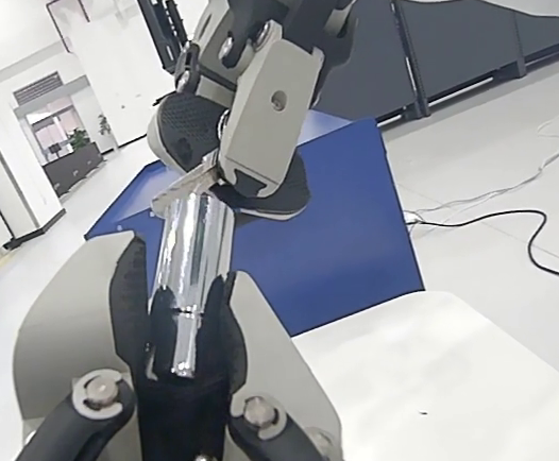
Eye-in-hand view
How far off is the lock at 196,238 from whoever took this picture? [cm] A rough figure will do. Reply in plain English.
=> From the lens, the lock at 196,238 is about 13 centimetres away.
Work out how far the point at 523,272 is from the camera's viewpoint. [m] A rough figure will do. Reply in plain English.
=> The point at 523,272 lies at roughly 1.80 metres from the camera.
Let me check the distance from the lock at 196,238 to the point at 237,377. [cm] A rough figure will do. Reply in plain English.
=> The distance separating the lock at 196,238 and the point at 237,377 is roughly 4 centimetres.
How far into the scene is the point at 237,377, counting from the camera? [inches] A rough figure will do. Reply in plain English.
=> The depth of the point at 237,377 is 4 inches.
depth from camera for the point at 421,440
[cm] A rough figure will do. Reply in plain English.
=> Looking through the camera, the point at 421,440 is about 43 centimetres away.
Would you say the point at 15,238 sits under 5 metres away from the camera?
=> nope
